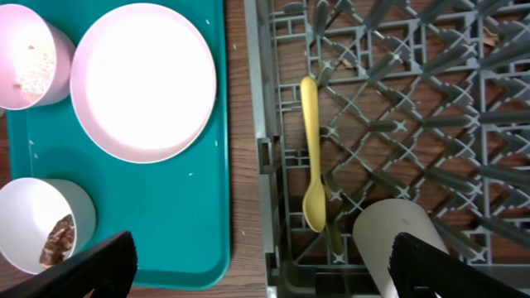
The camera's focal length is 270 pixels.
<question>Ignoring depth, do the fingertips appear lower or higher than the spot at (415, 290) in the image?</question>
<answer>Higher</answer>
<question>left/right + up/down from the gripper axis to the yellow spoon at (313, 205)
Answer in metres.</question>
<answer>0.051 metres right / 0.096 metres down</answer>
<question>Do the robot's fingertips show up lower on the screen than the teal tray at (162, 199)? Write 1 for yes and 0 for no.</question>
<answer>1</answer>
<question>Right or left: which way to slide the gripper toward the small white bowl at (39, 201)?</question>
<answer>Left</answer>
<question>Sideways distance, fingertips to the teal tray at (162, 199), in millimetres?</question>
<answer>129 millimetres left</answer>
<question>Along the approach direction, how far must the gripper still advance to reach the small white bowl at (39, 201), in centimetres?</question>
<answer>21.6 centimetres</answer>
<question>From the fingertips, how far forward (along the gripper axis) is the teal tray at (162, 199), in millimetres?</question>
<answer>211 millimetres</answer>
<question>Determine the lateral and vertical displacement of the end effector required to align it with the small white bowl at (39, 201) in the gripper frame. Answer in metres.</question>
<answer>0.296 metres left / 0.139 metres down</answer>
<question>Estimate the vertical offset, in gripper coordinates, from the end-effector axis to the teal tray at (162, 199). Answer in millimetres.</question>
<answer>131 millimetres down</answer>
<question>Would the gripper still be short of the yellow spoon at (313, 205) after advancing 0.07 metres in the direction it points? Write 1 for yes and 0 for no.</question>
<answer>1</answer>
